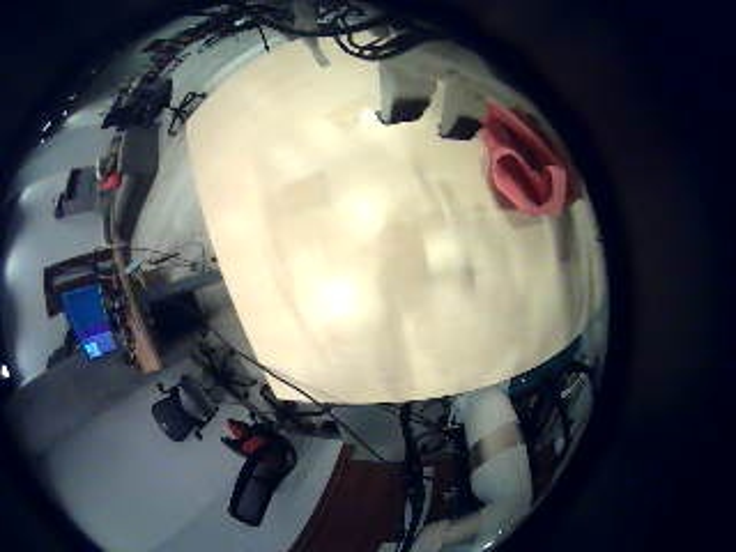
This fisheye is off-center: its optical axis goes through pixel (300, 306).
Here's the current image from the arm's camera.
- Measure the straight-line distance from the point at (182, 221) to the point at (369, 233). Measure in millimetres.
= 2068
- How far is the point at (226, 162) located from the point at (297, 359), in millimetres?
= 397
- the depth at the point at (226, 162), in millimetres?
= 244
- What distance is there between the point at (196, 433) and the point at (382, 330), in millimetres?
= 1770
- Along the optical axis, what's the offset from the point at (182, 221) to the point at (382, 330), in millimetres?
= -1290
